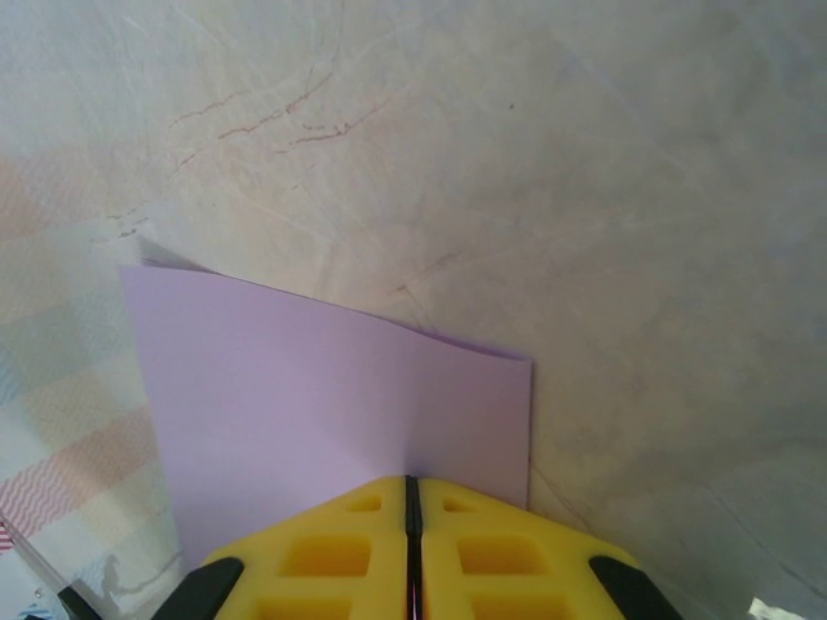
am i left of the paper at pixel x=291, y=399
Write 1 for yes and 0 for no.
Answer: 0
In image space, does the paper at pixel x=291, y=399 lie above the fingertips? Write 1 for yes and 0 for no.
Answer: 1
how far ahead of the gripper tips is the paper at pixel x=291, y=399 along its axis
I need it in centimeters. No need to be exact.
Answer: 2 cm
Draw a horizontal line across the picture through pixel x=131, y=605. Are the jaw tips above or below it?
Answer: above
